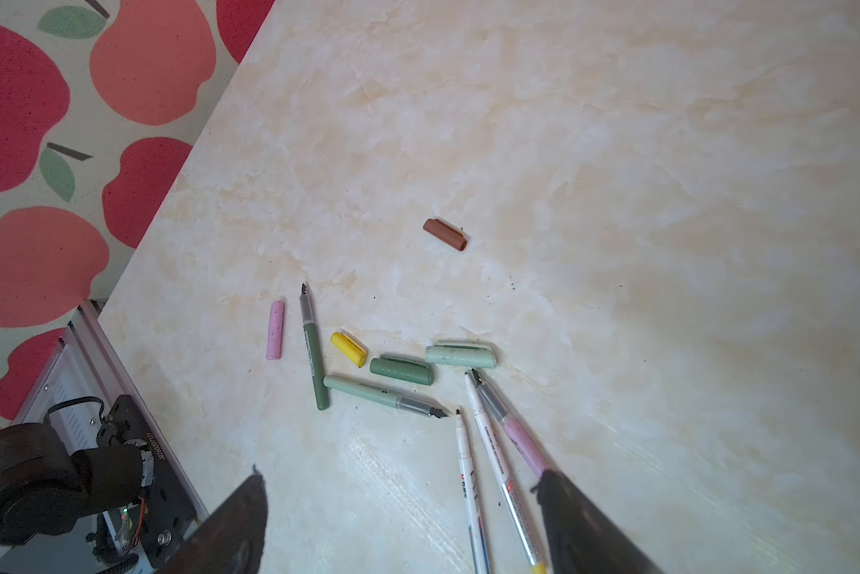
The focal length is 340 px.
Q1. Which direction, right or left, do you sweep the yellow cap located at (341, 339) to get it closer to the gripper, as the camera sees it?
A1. right

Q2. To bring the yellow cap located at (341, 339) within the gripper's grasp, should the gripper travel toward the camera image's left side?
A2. yes

